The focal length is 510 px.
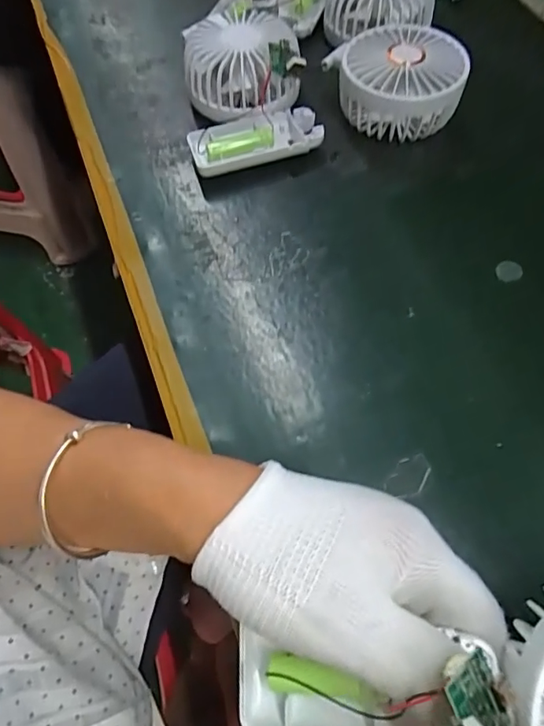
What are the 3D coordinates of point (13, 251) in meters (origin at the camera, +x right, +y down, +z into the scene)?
(-0.593, -0.256, 1.153)

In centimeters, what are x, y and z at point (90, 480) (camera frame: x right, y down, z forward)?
(-7.8, 5.1, 21.8)

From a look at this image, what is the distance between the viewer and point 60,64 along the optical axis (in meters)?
0.428

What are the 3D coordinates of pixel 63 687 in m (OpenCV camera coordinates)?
(-0.111, 0.173, 0.270)

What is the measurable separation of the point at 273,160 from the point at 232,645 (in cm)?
53.7

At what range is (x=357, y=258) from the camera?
328mm

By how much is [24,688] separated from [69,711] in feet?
0.091

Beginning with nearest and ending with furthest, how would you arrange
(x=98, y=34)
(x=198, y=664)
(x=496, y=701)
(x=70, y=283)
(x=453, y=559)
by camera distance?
1. (x=496, y=701)
2. (x=453, y=559)
3. (x=98, y=34)
4. (x=198, y=664)
5. (x=70, y=283)

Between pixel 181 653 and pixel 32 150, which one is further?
pixel 32 150

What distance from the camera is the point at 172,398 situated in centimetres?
28.4

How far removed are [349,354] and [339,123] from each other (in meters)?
0.199

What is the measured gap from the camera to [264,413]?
0.928 ft

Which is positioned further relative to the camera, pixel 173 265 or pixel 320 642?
pixel 173 265

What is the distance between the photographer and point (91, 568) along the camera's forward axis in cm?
34.1

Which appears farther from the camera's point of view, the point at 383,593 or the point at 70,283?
the point at 70,283

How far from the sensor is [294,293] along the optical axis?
0.317m

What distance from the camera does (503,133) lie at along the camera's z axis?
0.356 m

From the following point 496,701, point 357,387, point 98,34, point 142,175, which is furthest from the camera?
point 98,34

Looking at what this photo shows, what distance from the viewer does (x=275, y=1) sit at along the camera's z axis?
0.432m

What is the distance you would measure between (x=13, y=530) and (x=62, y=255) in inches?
40.20

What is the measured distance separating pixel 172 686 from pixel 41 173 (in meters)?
0.961

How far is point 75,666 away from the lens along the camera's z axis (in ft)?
0.948

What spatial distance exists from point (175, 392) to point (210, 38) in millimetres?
268
